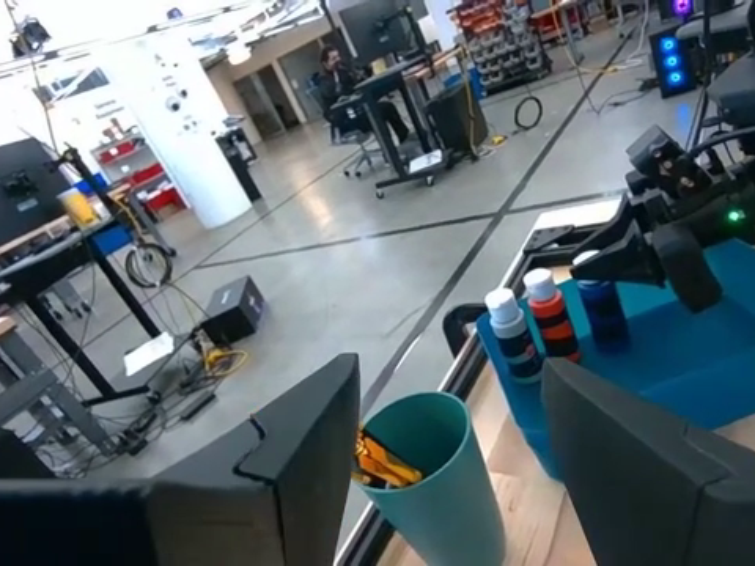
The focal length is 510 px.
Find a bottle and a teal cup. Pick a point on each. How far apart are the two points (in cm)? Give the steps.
Bottle: pixel (518, 348), depth ~ 48.8 cm
Teal cup: pixel (441, 511), depth ~ 30.7 cm
Gap across the image ~ 11.6 cm
Depth gap = 48.8 - 30.7 = 18.1 cm
Straight-line distance = sqrt(gap across the image**2 + depth gap**2) = sqrt(11.6**2 + 18.1**2) = 21.5 cm
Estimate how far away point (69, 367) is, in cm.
293.5
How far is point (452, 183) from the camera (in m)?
4.086
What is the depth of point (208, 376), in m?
2.866
